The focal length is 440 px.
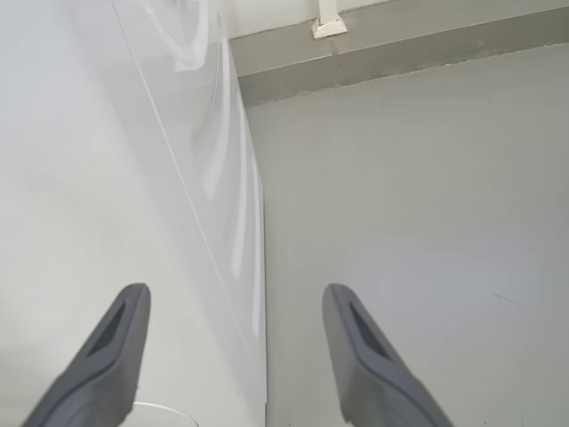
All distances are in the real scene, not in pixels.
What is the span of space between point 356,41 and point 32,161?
2.678 feet

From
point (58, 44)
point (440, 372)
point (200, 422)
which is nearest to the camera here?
point (58, 44)

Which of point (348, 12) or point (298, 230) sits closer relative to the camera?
point (298, 230)

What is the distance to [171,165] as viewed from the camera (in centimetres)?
23.2

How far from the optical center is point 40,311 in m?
0.248

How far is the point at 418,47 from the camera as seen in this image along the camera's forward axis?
870 millimetres

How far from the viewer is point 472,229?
0.583 m

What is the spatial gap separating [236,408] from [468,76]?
75.4 centimetres

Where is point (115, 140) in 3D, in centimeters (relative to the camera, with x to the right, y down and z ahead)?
(-7.1, -3.1, 17.7)

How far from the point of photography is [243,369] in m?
0.336

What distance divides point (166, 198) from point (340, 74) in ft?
2.434

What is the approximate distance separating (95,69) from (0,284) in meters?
0.150

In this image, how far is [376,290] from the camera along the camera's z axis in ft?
1.755

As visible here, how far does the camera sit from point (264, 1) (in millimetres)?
918

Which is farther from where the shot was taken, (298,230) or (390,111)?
(390,111)

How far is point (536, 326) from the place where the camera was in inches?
18.56

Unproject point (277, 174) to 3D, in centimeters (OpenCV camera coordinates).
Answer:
(-1.1, -6.3, 73.4)

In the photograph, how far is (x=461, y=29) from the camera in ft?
2.811

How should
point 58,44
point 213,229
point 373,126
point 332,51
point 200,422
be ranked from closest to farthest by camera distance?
point 58,44 → point 213,229 → point 200,422 → point 373,126 → point 332,51

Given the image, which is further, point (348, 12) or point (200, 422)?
point (348, 12)

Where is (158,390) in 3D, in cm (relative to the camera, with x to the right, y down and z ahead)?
(-9.3, 13.3, 31.6)

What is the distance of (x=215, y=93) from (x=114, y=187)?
0.736 ft
